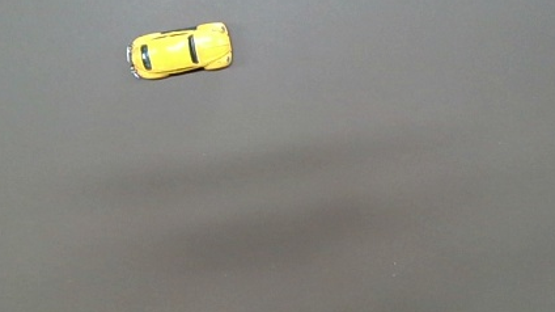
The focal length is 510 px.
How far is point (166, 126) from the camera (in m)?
0.566
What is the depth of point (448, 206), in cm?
58.9
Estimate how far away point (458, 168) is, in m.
0.578
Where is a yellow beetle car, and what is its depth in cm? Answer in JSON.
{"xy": [178, 50], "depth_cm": 51.8}
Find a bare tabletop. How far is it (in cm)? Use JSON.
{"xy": [457, 36], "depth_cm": 54.3}
